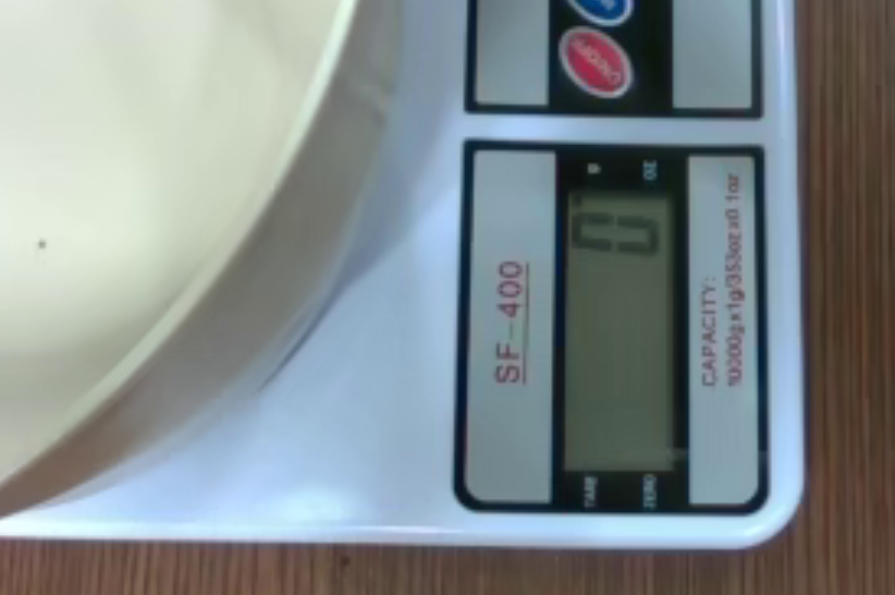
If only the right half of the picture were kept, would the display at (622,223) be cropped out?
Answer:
no
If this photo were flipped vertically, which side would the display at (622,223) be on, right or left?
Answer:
right
